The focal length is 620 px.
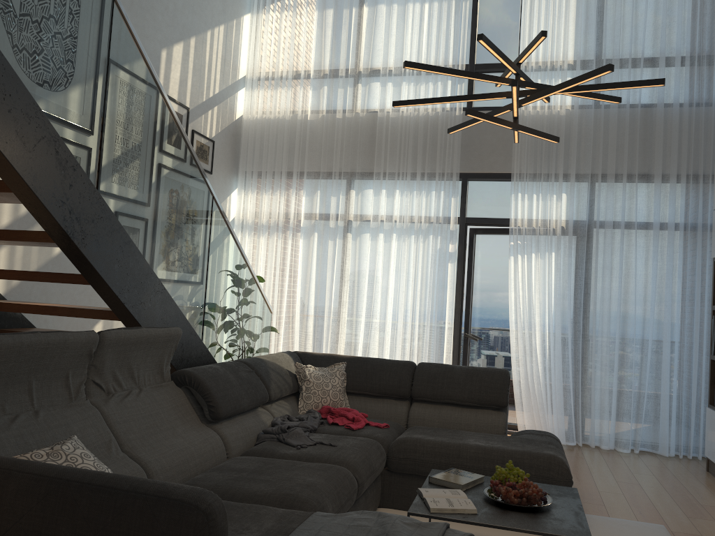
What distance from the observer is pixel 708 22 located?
551 centimetres

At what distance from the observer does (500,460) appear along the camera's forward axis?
11.0ft

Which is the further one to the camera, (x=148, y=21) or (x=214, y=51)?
(x=214, y=51)

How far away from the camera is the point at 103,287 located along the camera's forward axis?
283 centimetres

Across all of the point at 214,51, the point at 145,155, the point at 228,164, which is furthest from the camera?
the point at 228,164

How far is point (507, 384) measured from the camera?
163 inches

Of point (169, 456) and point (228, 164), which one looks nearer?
point (169, 456)

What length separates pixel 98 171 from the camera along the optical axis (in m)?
2.78

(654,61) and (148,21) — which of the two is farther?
(654,61)

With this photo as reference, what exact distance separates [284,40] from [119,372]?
477 centimetres

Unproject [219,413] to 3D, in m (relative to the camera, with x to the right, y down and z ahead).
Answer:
(-0.69, 0.73, 3.10)

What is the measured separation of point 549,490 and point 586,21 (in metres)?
4.47

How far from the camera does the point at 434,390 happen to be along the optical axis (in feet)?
13.7

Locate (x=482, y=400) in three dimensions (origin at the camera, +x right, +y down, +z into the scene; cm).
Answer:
(83, 87, 409)

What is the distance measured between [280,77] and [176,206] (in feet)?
11.5

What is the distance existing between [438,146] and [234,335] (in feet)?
9.59

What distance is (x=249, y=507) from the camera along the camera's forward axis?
2.22 metres

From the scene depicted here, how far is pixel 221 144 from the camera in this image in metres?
6.26

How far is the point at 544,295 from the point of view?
5575 mm

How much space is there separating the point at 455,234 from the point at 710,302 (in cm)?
229

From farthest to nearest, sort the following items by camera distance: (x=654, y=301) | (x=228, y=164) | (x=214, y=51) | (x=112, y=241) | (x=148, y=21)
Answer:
(x=228, y=164) > (x=214, y=51) > (x=654, y=301) > (x=148, y=21) > (x=112, y=241)

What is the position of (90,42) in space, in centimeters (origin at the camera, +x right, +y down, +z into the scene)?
(-115, -97, 268)

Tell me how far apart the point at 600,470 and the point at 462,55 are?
12.8 ft
